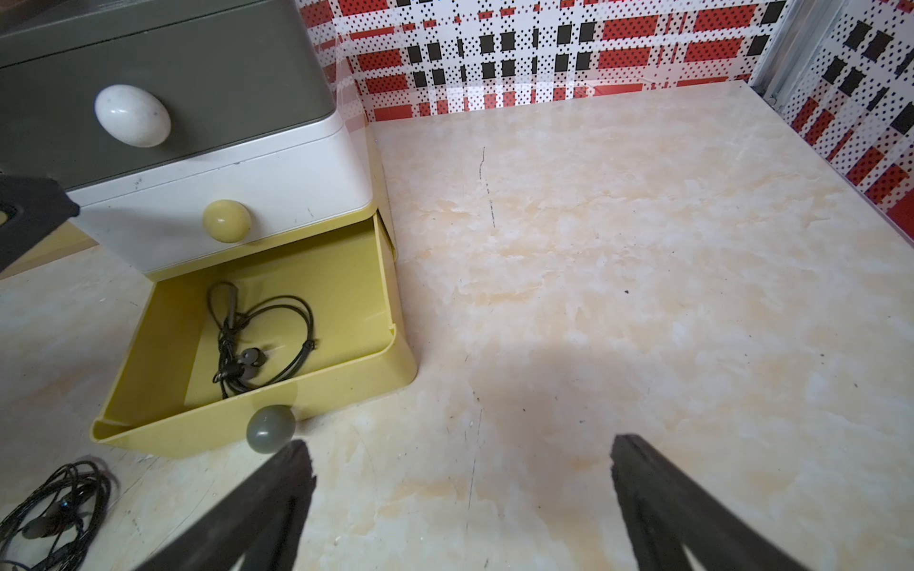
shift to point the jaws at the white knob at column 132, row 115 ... Left: 17 cm / up: 9 cm
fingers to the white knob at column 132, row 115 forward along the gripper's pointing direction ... 12 cm
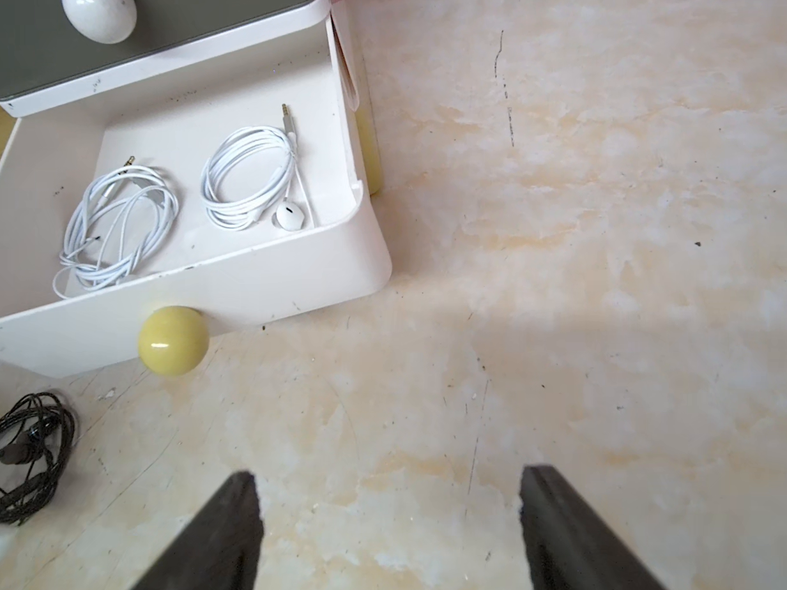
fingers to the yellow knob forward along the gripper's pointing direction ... 9 cm
